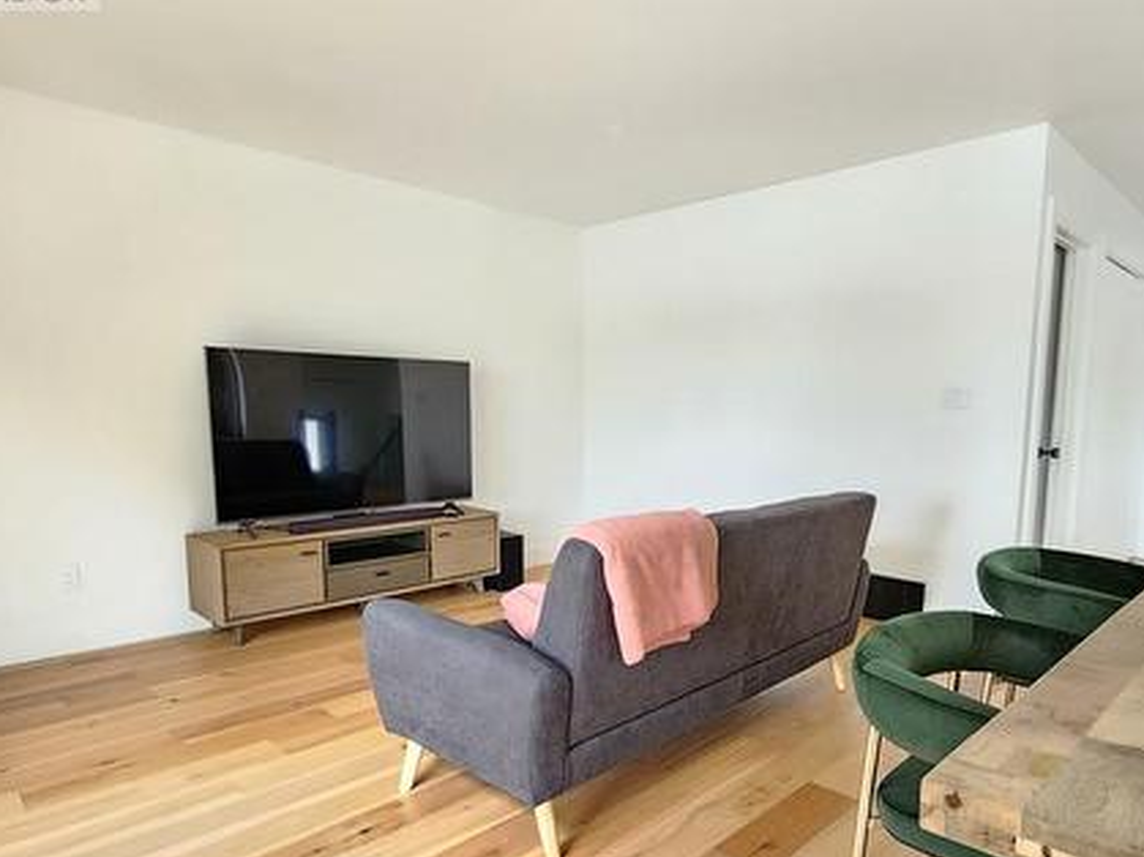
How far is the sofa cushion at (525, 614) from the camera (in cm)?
203.7
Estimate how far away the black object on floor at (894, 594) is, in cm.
396.9
